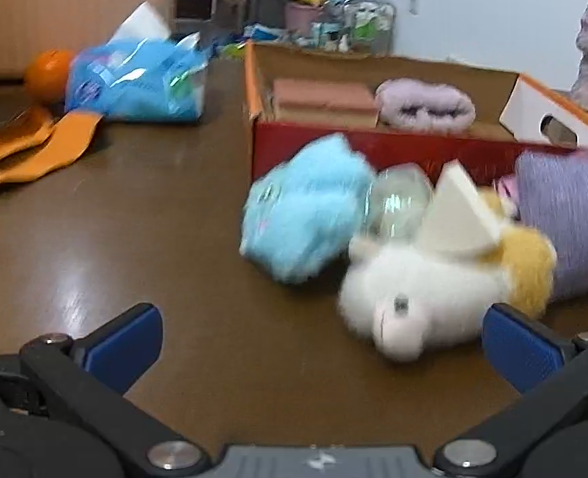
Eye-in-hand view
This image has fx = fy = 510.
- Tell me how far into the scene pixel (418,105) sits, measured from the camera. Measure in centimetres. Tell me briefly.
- Pixel (418,105) has a depth from the camera of 49.8 cm.
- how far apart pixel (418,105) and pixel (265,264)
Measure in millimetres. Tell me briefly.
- The actual distance between pixel (418,105) and pixel (265,264) is close to 295 mm.
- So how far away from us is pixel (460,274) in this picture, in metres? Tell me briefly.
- From the viewpoint of this photo, pixel (460,274) is 0.238 m away.
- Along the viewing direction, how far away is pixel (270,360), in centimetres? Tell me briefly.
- In this image, the depth of pixel (270,360) is roughly 24.3 cm.
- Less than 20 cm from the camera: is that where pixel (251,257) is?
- nope
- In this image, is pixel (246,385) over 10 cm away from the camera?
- yep
